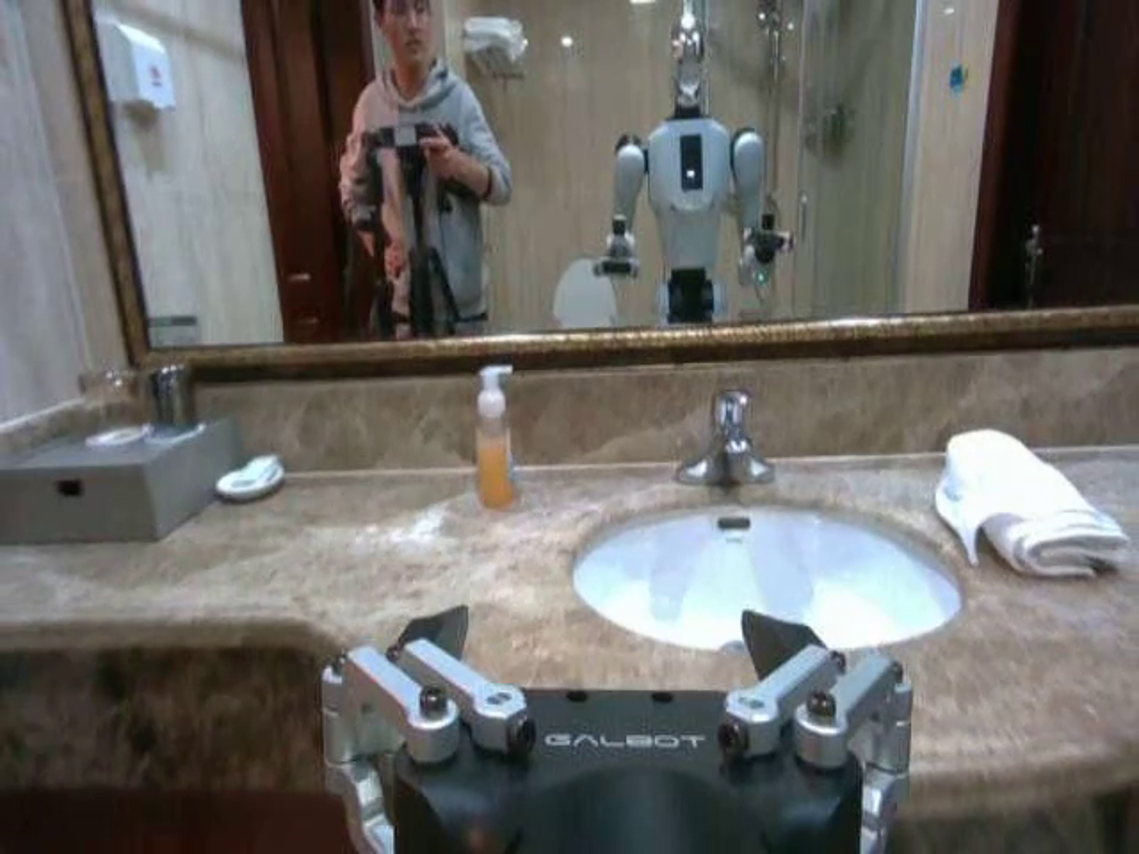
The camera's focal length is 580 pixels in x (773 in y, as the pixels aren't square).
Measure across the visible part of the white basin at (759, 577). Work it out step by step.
Real size ~ 39.6 cm
Edge pixels: (573, 581), (949, 573)
Size in pixels = sqrt((949 - 573)**2 + (581 - 573)**2) = 376 px
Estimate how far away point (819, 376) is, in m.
0.809
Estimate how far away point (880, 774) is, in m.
0.130
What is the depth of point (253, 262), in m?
1.282
